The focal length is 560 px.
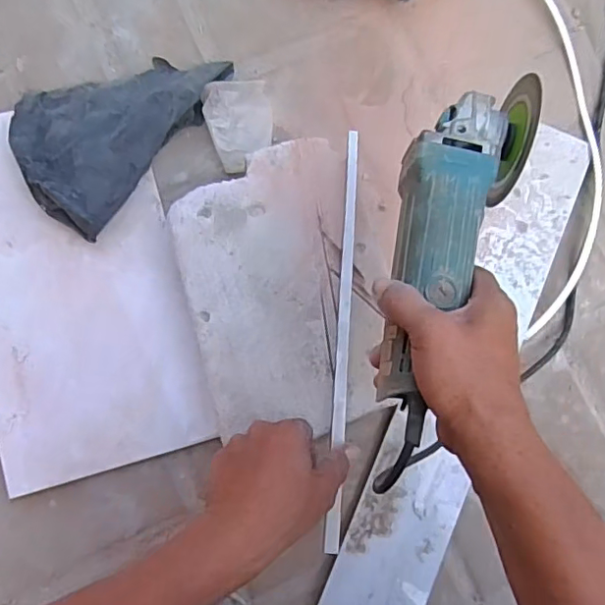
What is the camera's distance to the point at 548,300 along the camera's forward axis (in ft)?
2.027

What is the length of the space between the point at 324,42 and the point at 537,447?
0.522 metres

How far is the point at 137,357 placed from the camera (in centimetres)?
58.8

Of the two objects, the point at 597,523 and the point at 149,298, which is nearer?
the point at 597,523

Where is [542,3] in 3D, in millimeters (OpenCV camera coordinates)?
(287, -357, 669)

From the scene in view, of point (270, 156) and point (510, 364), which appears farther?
point (270, 156)

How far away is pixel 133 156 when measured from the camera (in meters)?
0.562

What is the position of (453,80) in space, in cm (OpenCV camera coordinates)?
(17.7, -26.1, 65.6)

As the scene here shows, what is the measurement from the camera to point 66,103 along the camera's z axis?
0.599 meters

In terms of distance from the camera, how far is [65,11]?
64.2 cm

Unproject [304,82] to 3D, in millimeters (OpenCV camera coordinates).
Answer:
(3, -254, 649)

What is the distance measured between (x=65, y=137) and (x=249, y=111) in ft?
0.633

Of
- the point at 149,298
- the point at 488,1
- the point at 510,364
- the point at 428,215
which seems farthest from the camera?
the point at 488,1

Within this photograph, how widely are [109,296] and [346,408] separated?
0.277 metres

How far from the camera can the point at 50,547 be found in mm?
561

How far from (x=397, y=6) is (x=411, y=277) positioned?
16.90 inches

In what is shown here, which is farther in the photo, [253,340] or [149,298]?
[149,298]

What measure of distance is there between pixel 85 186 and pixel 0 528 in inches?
14.01

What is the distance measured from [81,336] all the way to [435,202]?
389 millimetres

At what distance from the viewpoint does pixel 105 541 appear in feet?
1.843

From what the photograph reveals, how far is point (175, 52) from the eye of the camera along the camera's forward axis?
641mm

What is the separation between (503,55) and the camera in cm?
66.1

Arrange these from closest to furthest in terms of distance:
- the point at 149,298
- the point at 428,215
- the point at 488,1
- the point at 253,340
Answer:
the point at 428,215 → the point at 253,340 → the point at 149,298 → the point at 488,1
